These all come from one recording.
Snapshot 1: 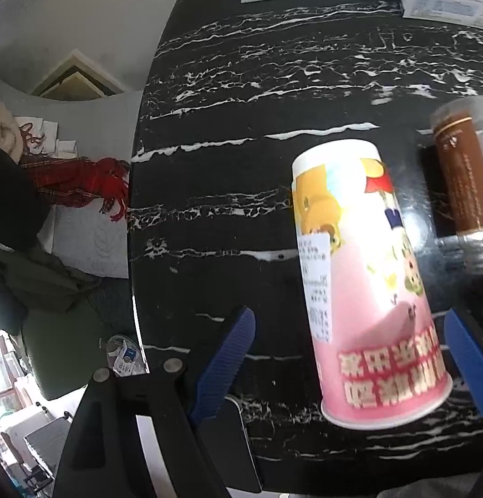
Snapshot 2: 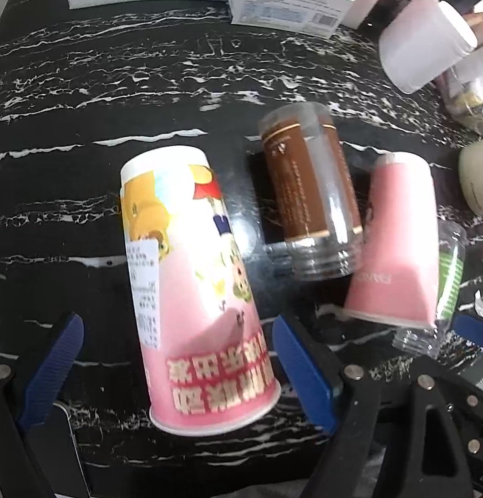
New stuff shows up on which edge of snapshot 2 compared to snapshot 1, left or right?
Right.
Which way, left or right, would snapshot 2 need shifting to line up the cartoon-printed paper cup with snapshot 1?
Right.
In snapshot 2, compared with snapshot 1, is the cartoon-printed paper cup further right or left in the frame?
Left.
